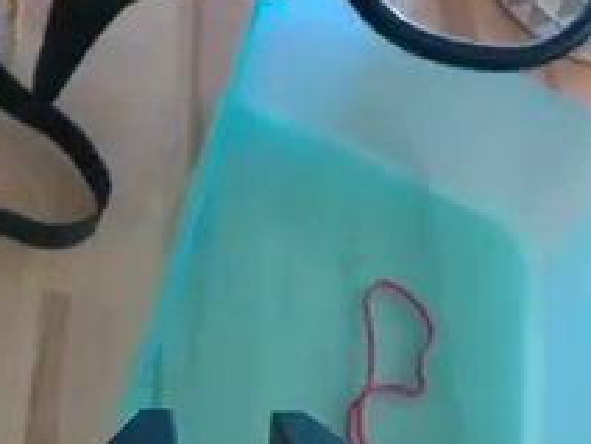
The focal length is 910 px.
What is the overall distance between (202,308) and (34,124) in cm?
10.0

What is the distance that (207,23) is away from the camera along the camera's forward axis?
1.451 ft

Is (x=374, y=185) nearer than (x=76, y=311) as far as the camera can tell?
No

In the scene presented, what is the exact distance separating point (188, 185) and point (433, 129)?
11.9cm

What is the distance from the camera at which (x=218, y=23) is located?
446 millimetres

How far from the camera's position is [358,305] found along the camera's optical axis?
1.268 ft

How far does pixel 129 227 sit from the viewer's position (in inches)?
14.02

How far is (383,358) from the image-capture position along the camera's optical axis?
14.80 inches

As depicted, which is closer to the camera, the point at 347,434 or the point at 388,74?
the point at 347,434

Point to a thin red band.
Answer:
(388, 353)

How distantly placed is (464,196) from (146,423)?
0.366 meters

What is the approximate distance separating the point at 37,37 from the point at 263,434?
196 mm

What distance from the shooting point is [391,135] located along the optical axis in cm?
43.4

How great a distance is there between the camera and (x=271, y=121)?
423 millimetres

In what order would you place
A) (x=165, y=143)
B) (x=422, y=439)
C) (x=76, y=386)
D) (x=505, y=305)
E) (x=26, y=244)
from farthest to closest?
(x=505, y=305), (x=165, y=143), (x=422, y=439), (x=26, y=244), (x=76, y=386)

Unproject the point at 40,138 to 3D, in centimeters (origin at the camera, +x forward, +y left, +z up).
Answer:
(36.0, 10.3, 3.4)

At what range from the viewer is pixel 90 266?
0.338 meters

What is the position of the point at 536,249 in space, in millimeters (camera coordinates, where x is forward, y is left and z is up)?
(454, -112, -14)
